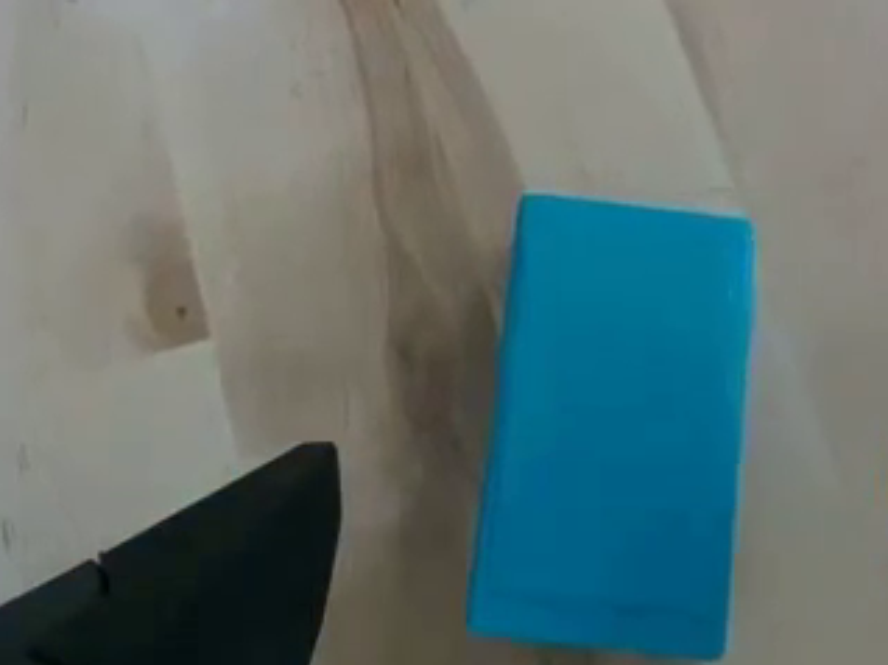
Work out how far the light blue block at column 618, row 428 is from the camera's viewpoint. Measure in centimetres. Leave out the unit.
13.2
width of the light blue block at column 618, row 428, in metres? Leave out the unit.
0.036
